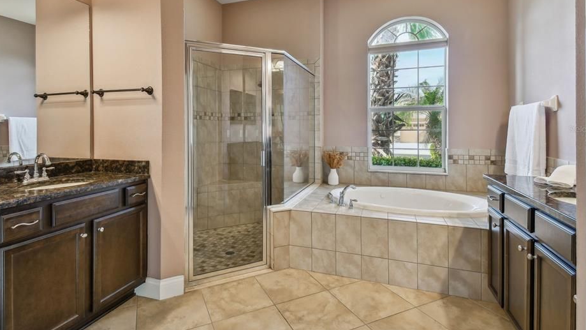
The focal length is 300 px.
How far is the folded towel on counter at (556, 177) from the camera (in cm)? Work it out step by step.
Edge pixels: (534, 178), (576, 178)
Real size ~ 23.2 cm
Size in pixels = 576 - 534 = 42 px
Depth = focal length * real size / size in pixels = 300 * 23.2 / 42 = 165.7 cm
